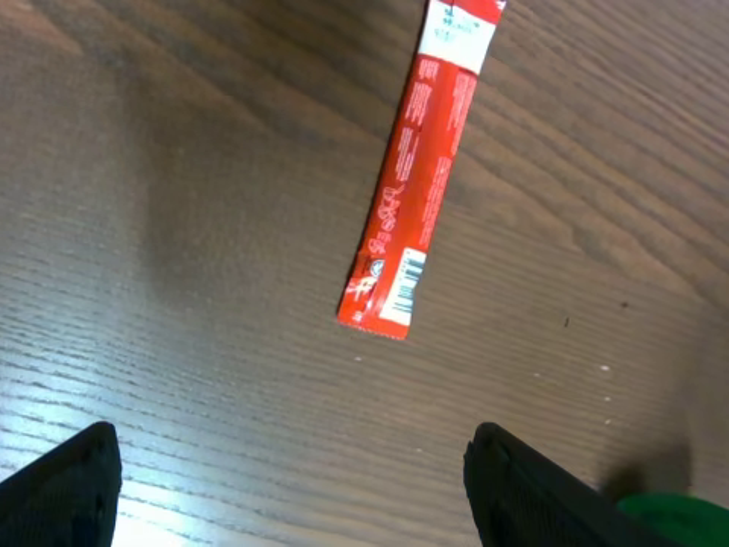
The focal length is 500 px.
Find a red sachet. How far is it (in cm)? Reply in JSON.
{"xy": [418, 169], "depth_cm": 21.5}
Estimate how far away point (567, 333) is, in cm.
25.7
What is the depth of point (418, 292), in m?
0.233
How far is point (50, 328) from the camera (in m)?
0.193
